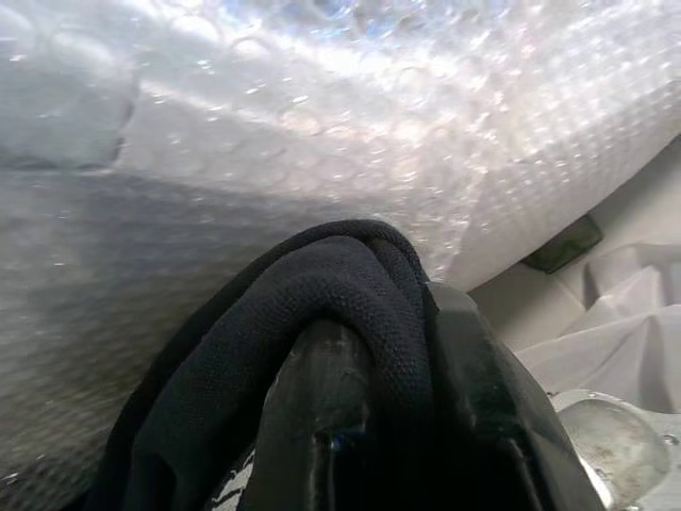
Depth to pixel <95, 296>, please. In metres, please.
0.115
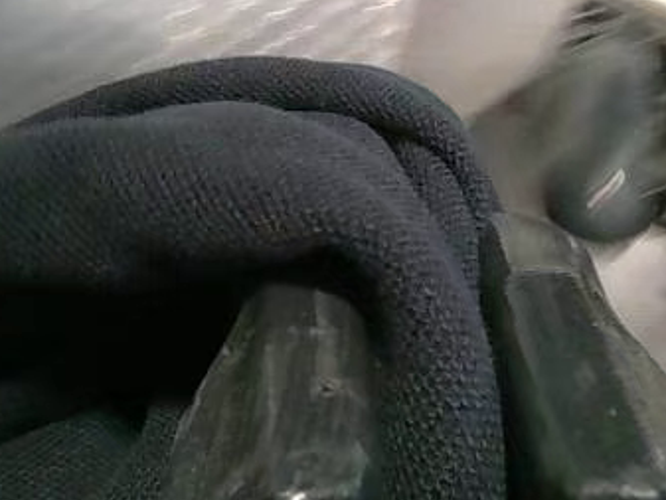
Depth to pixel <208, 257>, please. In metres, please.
0.075
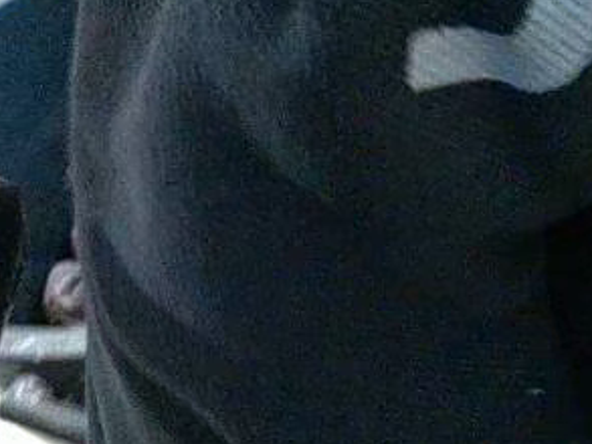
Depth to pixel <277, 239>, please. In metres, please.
0.085
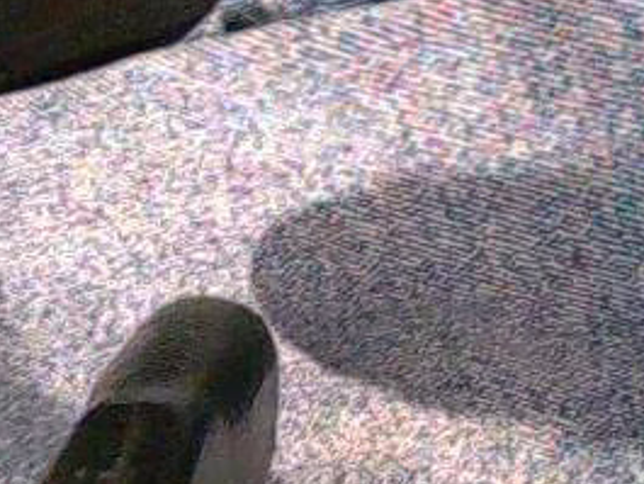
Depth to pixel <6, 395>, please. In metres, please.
0.135
